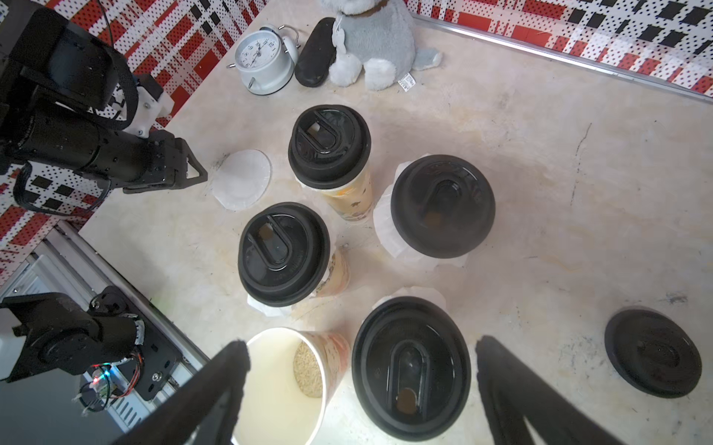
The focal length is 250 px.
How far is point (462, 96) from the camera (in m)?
0.463
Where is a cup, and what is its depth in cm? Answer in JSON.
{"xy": [330, 141], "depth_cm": 25.2}
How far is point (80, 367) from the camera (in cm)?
31.7
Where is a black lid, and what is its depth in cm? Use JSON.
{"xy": [283, 260], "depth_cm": 21.7}
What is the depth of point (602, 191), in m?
0.375
